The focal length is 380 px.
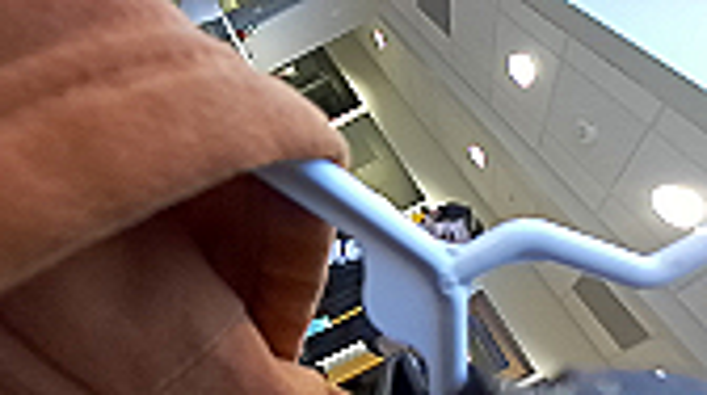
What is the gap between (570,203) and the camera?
2596 millimetres

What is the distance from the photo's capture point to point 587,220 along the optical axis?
2518 millimetres

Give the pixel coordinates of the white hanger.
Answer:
[422, 275]

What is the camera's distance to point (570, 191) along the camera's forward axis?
263.8 cm
